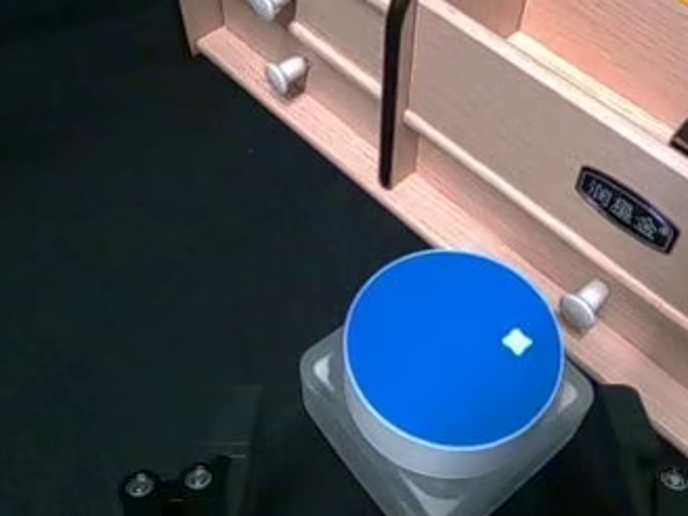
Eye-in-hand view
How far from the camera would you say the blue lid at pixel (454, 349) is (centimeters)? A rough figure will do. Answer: I'd say 20 centimeters.
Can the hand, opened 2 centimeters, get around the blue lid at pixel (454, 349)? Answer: no
